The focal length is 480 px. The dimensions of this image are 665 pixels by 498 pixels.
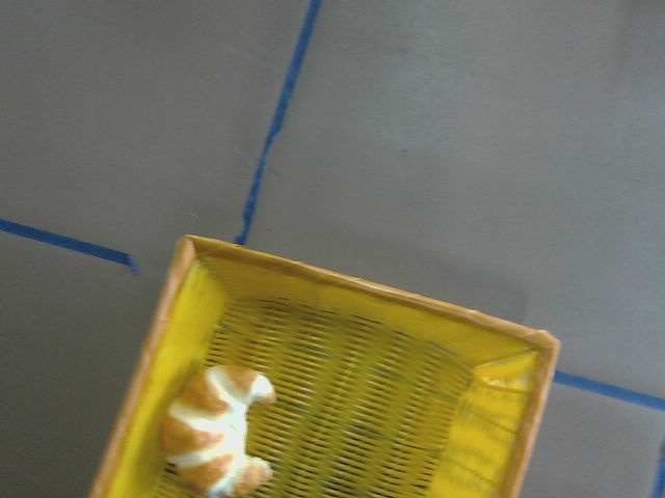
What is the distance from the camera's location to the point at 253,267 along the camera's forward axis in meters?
0.352

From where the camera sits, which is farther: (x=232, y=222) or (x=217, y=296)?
(x=232, y=222)

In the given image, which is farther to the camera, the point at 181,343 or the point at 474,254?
the point at 474,254

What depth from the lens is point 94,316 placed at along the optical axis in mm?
412

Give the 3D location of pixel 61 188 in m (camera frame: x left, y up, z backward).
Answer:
(0.239, 0.052, -0.422)

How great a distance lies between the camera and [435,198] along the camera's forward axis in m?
0.420

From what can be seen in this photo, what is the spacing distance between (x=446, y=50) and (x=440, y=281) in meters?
0.208

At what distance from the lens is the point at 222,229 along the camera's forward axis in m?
0.418

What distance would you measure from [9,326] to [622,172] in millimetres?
549

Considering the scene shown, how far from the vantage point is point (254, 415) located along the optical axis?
391mm

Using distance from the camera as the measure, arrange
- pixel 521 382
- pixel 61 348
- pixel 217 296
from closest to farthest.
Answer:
pixel 521 382, pixel 217 296, pixel 61 348

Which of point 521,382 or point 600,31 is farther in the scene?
point 600,31

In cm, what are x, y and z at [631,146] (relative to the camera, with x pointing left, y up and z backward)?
(-26.3, 8.9, -42.4)

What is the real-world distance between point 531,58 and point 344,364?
31.8cm

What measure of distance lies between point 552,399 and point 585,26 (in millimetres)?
333

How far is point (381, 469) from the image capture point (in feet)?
1.286

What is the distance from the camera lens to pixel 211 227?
0.418 m

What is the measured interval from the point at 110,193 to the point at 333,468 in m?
0.301

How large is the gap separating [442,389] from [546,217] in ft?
0.571

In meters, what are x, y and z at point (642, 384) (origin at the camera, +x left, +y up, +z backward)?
(-0.262, -0.116, -0.406)

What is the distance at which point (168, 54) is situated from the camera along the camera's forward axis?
0.432 metres

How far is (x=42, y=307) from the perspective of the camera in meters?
0.413

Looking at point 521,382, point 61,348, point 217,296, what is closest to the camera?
point 521,382
